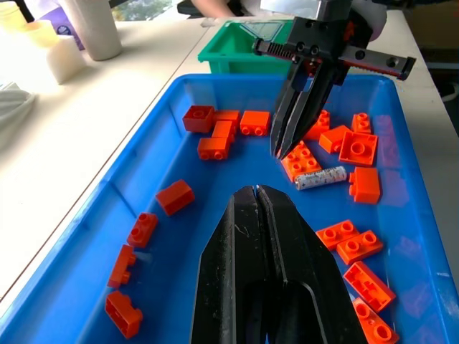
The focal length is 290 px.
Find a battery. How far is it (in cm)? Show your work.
Position in the image: (320, 178)
Edges: (295, 183), (346, 172)
Span in pixels = √((346 − 295)² + (183 − 172)²) = 52 px
Real span ≈ 4.7 cm
Depth = focal length × real span / span in pixels = 290 × 4.7 / 52 = 26.2 cm
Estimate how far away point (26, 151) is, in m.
0.365
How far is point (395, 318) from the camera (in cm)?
17.1
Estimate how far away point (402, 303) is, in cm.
16.7
